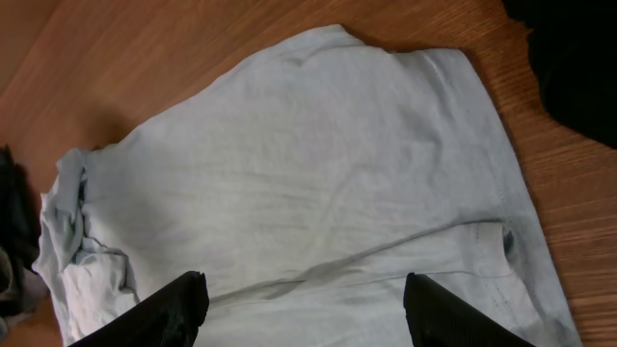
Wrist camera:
Operator: What depth does the camera see the surface at 488,311 at in centimetres?
Robot: 20.9
Operator: What depth does the camera see the surface at 385,233 at in centimetres?
Robot: 23.9
Operator: What depth does the camera see the surface at 161,172 at in centimetres?
Robot: 36.0
Operator: What depth does the camera see the surface at 29,141 at in centimetres?
Robot: 52.0
Operator: What depth does the camera see the surface at 473,219 at in centimetres?
Robot: 20.8
Operator: What depth does the camera see the surface at 142,78 at in centimetres?
Robot: 36.0
Operator: the depth at the surface at 532,72 in centimetres?
Robot: 17.2
